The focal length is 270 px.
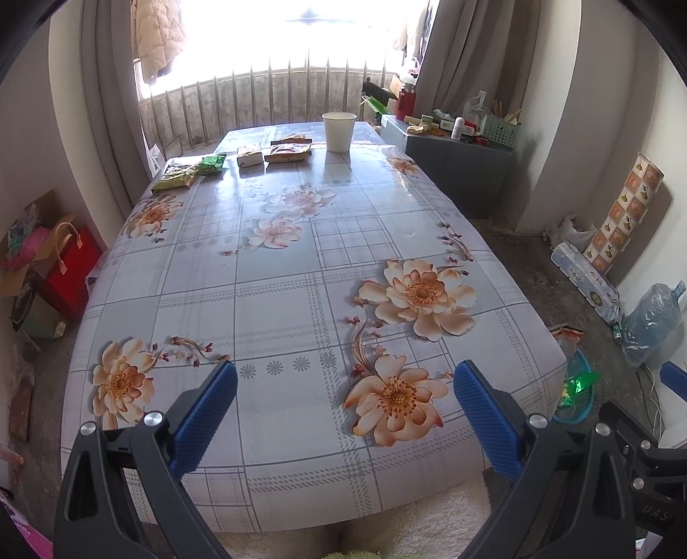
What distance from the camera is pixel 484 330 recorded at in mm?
260

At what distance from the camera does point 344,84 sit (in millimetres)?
1772

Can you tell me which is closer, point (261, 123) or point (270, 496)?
point (270, 496)

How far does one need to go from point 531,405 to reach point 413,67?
6.229 ft

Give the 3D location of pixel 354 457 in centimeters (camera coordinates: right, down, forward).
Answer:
(0.9, 13.9, 17.8)

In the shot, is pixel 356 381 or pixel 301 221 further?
pixel 301 221

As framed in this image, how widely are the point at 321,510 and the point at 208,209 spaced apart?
1.439 ft

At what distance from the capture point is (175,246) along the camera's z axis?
33.2cm

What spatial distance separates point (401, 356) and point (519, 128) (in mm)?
1300

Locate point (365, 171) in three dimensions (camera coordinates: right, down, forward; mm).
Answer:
(42, -212, 496)

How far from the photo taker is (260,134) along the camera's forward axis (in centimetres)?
80.8

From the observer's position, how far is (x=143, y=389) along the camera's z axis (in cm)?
19.3

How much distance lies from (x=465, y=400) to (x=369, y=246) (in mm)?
272

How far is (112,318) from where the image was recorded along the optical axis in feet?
0.790

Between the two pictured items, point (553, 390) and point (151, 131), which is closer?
point (553, 390)

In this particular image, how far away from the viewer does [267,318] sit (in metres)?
0.262

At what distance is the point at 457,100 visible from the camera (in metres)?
1.048

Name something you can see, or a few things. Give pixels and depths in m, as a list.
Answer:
- white paper cup (338, 131): 0.519 m
- white box (250, 155): 0.490 m
- floral table (298, 303): 0.278 m
- yellow-green packet (176, 177): 0.443 m
- orange packet (289, 152): 0.506 m
